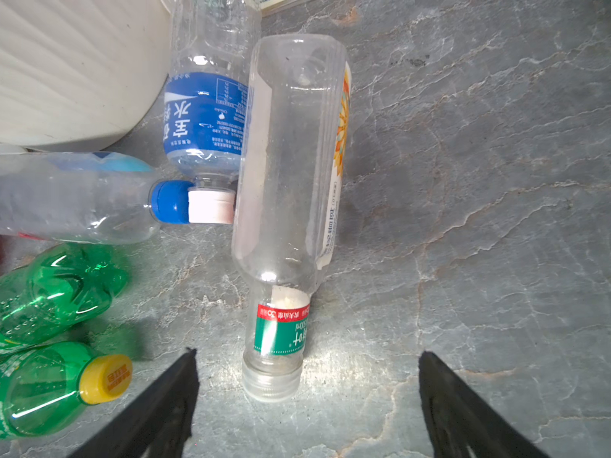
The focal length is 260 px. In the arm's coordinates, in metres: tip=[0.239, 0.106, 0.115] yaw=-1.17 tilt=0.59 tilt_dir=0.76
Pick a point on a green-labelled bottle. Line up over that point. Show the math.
Green-labelled bottle: at (19, 395)
Where the gripper would land: (336, 303)
Gap right in the picture ≈ -0.221 m
Gap up in the picture ≈ -0.058 m
Picture right, in the arm's axes = (cos(yaw), sin(yaw)) = (cos(-1.17), sin(-1.17)) = (0.390, -0.921)
Picture up, in the arm's axes = (-sin(yaw), cos(yaw)) = (0.921, 0.390)
Move = gap right * picture right + gap up * picture up = -0.221 * (0.390, -0.921) + (-0.058) * (0.921, 0.390) = (-0.140, 0.181) m
Goal = tip + move = (0.239, 0.106) + (-0.140, 0.181) = (0.099, 0.287) m
Distance to move = sqrt((-0.140)^2 + 0.181^2) = 0.229 m
Lined up before the move (within 0.02 m)? 0.229 >= 0.02, so no
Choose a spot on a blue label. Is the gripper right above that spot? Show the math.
Blue label: at (205, 99)
Where the gripper would land: (336, 303)
Gap right in the picture ≈ -0.072 m
Gap up in the picture ≈ 0.126 m
Picture right, in the arm's axes = (cos(yaw), sin(yaw)) = (cos(-1.17), sin(-1.17)) = (0.390, -0.921)
Picture up, in the arm's axes = (-sin(yaw), cos(yaw)) = (0.921, 0.390)
Move = gap right * picture right + gap up * picture up = -0.072 * (0.390, -0.921) + 0.126 * (0.921, 0.390) = (0.088, 0.115) m
Goal = tip + move = (0.239, 0.106) + (0.088, 0.115) = (0.327, 0.221) m
Distance to move = sqrt(0.088^2 + 0.115^2) = 0.145 m
Lined up (within 0.02 m)? 0.145 >= 0.02, so no
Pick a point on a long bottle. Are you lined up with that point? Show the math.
Long bottle: at (289, 188)
Where the gripper would land: (336, 303)
Gap right in the picture ≈ -0.018 m
Gap up in the picture ≈ 0.072 m
Picture right, in the arm's axes = (cos(yaw), sin(yaw)) = (cos(-1.17), sin(-1.17)) = (0.390, -0.921)
Picture up, in the arm's axes = (-sin(yaw), cos(yaw)) = (0.921, 0.390)
Move = gap right * picture right + gap up * picture up = -0.018 * (0.390, -0.921) + 0.072 * (0.921, 0.390) = (0.059, 0.045) m
Goal = tip + move = (0.239, 0.106) + (0.059, 0.045) = (0.298, 0.151) m
Distance to move = sqrt(0.059^2 + 0.045^2) = 0.074 m
Lined up (within 0.02 m)? 0.074 >= 0.02, so no
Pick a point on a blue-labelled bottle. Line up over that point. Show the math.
Blue-labelled bottle: at (91, 197)
Where the gripper would land: (336, 303)
Gap right in the picture ≈ -0.157 m
Gap up in the picture ≈ 0.072 m
Picture right, in the arm's axes = (cos(yaw), sin(yaw)) = (cos(-1.17), sin(-1.17)) = (0.390, -0.921)
Picture up, in the arm's axes = (-sin(yaw), cos(yaw)) = (0.921, 0.390)
Move = gap right * picture right + gap up * picture up = -0.157 * (0.390, -0.921) + 0.072 * (0.921, 0.390) = (0.005, 0.173) m
Goal = tip + move = (0.239, 0.106) + (0.005, 0.173) = (0.244, 0.279) m
Distance to move = sqrt(0.005^2 + 0.173^2) = 0.173 m
Lined up before the move (within 0.02 m)? 0.173 >= 0.02, so no
